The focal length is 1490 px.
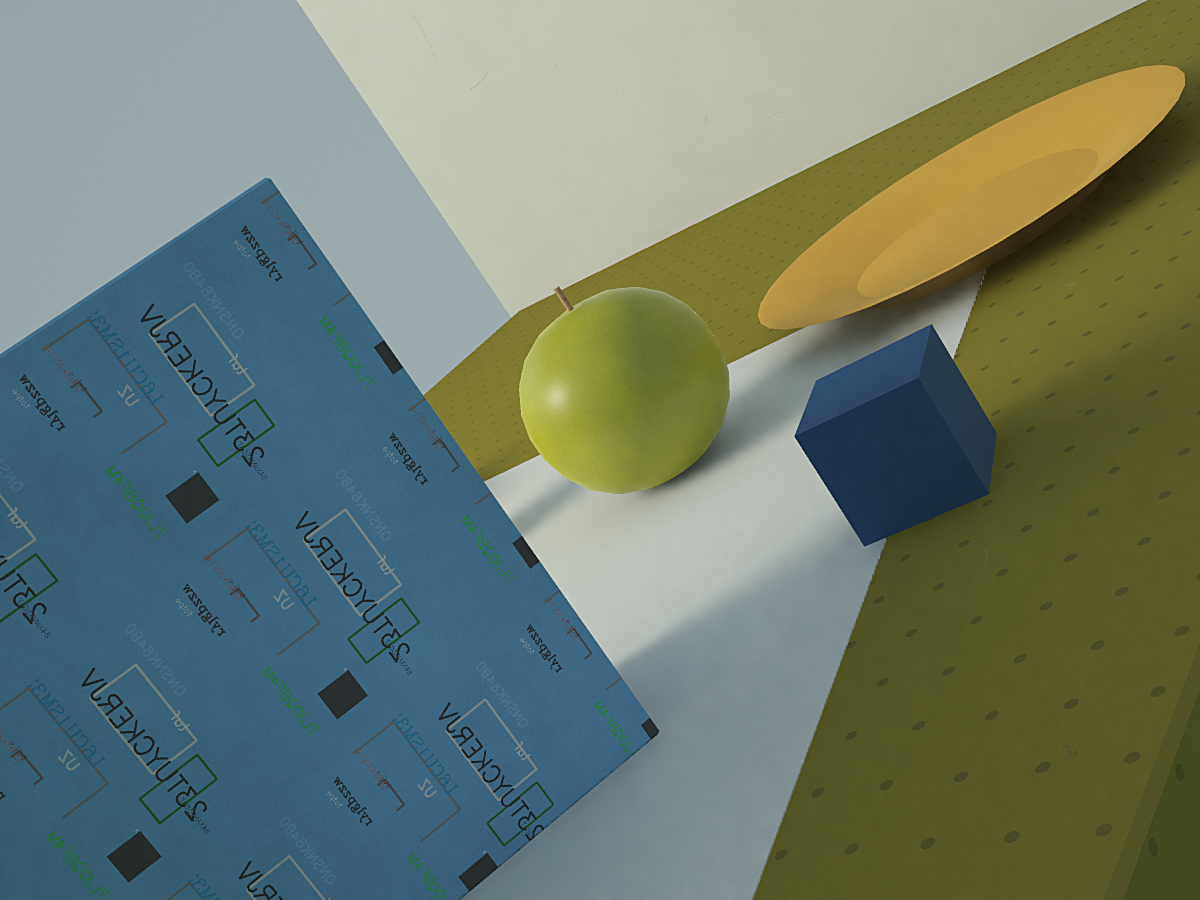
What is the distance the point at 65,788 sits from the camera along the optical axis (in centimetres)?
34.5

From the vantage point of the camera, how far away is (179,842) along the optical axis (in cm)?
35.5

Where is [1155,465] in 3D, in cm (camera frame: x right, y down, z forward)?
(13.5, 0.4, 36.4)

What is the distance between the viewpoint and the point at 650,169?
3.555ft

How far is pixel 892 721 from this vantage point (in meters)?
0.332

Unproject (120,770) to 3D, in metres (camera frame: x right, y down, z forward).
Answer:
(-0.112, 0.075, 0.349)

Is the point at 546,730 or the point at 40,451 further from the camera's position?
the point at 546,730

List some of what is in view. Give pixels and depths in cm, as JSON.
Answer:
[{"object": "plate", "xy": [973, 201], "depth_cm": 66.3}]

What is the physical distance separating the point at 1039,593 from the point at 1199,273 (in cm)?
16.0

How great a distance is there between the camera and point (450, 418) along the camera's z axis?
986mm

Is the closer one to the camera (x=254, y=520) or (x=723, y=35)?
(x=254, y=520)

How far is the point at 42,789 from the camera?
344 millimetres

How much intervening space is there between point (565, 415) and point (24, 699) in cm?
25.0

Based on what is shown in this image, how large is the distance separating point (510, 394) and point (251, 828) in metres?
0.590

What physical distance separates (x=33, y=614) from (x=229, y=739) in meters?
0.054

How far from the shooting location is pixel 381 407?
36.5 cm

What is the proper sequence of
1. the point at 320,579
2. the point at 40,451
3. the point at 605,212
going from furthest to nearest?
the point at 605,212
the point at 320,579
the point at 40,451

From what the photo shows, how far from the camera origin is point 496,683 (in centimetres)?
37.9
